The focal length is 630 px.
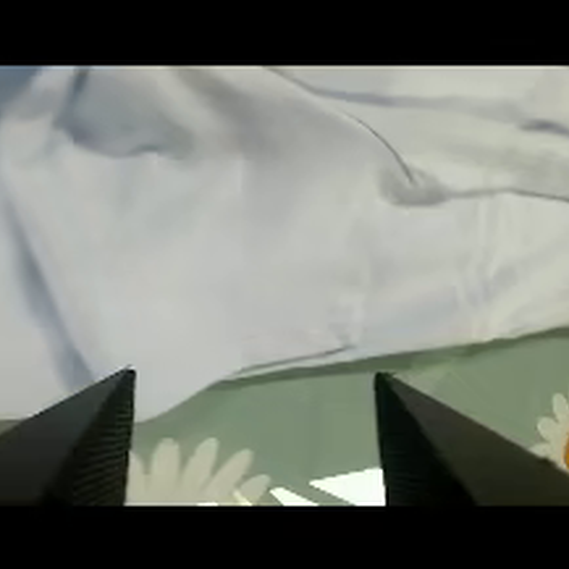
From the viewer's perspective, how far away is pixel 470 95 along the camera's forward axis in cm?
33.6

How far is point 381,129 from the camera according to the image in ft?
1.019

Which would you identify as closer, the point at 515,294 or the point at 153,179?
the point at 153,179

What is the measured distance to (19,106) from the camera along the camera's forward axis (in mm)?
224

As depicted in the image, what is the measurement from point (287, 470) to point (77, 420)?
0.800 ft

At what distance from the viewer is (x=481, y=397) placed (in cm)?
38.8

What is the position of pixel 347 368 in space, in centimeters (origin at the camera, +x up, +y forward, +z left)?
(-4.4, 32.7, -3.3)

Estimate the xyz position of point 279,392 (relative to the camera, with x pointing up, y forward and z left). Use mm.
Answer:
(-52, 306, 3)

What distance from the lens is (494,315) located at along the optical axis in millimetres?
382

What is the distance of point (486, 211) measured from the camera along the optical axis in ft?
1.185

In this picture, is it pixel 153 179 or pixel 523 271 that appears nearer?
pixel 153 179

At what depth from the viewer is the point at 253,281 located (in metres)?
0.288

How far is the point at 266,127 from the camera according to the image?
0.908 feet

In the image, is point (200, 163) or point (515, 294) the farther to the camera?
point (515, 294)

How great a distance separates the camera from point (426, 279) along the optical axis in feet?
1.135

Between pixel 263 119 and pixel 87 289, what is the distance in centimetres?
10.5

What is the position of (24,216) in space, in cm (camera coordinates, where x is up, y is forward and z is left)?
(2.5, 23.1, 9.6)

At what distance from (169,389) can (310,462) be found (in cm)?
9.3

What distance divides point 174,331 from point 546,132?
9.86 inches

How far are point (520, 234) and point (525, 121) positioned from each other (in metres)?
0.065

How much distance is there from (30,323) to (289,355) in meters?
0.122
